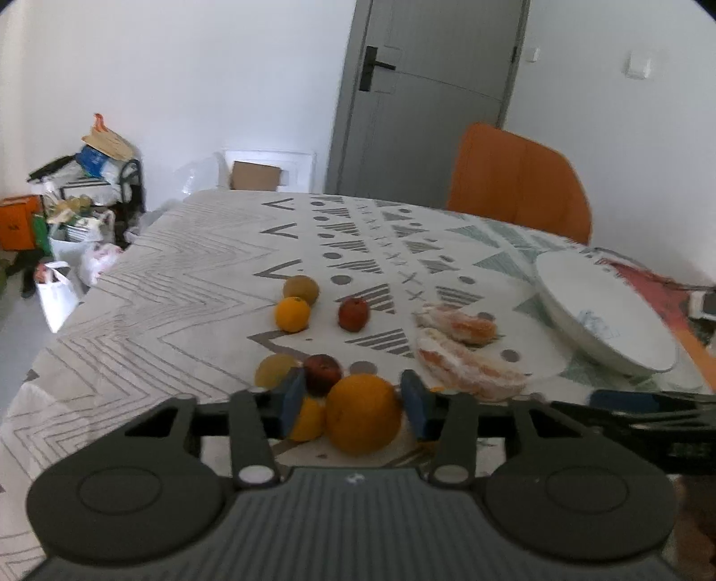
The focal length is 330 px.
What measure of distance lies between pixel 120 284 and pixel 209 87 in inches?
59.93

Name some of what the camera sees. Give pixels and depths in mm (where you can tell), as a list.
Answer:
- brown fruit (301, 289): 246 mm
- large orange (361, 413): 139 mm
- patterned cloth (179, 291): 244 mm
- brownish fruit (274, 370)
- dark red fruit (322, 372): 188 mm

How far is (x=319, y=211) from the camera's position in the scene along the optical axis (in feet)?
1.37

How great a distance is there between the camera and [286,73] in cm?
129.1

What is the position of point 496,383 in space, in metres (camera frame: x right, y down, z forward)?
(0.093, 0.056, 0.201)

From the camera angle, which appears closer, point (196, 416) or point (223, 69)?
point (196, 416)

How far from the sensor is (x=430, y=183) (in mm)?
1698

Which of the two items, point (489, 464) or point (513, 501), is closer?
point (513, 501)

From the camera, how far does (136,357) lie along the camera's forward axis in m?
0.18

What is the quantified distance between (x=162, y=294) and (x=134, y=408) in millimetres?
111

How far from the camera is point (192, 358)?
0.19 metres

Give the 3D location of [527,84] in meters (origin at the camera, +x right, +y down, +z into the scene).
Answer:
(0.878, -1.101, 1.275)

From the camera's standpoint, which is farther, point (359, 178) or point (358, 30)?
point (359, 178)

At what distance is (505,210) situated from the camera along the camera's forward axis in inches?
30.27

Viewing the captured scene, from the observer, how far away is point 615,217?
881 mm

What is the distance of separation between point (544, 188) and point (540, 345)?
0.70 metres

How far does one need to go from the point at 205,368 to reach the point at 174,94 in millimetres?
1691

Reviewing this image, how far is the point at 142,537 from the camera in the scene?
36mm
